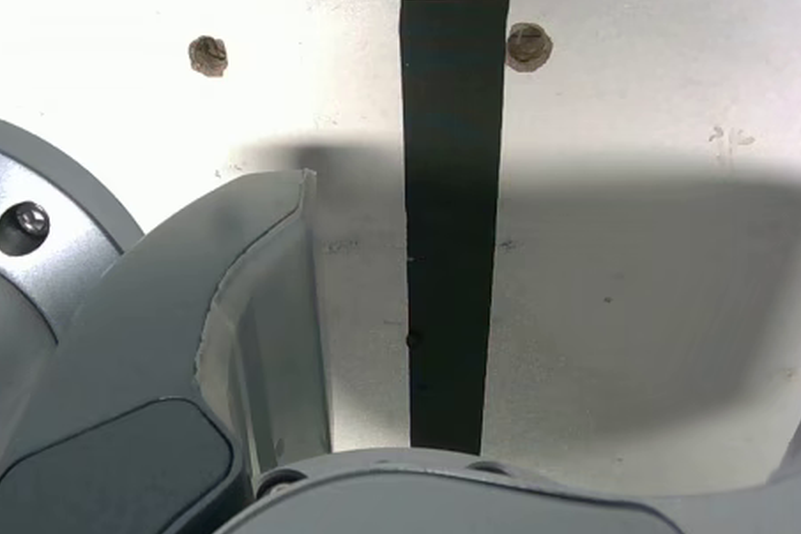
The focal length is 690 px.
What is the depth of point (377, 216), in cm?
16.0
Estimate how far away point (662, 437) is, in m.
0.18
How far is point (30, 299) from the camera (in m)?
0.17
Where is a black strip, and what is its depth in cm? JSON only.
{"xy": [451, 38], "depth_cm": 13.3}
